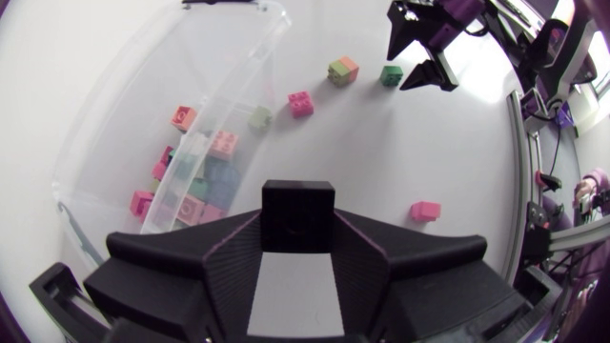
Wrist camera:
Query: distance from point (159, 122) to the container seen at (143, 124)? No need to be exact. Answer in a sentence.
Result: The Euclidean distance from point (159, 122) to the container seen at (143, 124) measures 3 cm.
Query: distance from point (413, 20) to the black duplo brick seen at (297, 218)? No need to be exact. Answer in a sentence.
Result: The Euclidean distance from point (413, 20) to the black duplo brick seen at (297, 218) measures 24 cm.
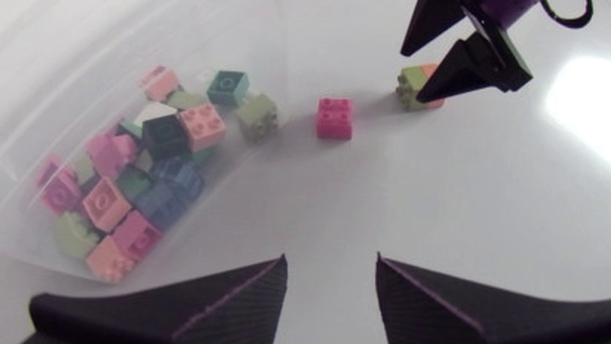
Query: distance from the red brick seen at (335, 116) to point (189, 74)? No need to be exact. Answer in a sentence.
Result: The Euclidean distance from the red brick seen at (335, 116) to point (189, 74) measures 15 cm.
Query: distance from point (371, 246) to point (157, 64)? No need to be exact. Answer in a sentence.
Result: The Euclidean distance from point (371, 246) to point (157, 64) measures 19 cm.
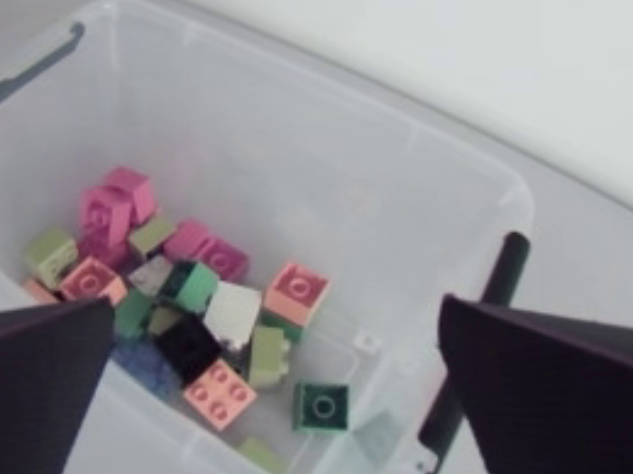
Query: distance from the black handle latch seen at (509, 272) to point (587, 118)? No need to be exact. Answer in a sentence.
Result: The Euclidean distance from the black handle latch seen at (509, 272) to point (587, 118) measures 35 cm.
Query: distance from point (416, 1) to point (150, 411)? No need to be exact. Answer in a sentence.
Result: The Euclidean distance from point (416, 1) to point (150, 411) measures 45 cm.
